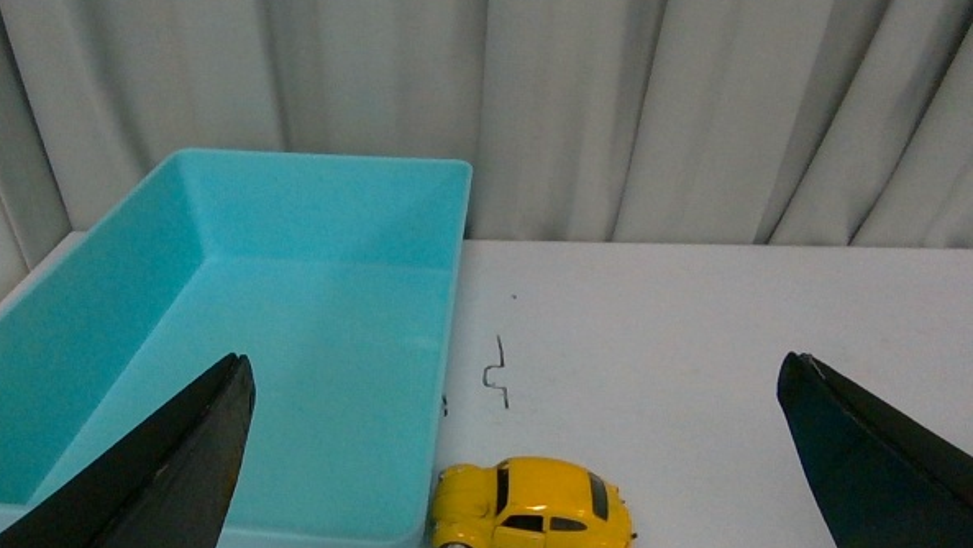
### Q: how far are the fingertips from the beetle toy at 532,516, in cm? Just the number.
25.3

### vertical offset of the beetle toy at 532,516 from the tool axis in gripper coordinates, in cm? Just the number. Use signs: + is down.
21.6

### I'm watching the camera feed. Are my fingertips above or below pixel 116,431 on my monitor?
above

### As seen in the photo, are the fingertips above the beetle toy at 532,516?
yes

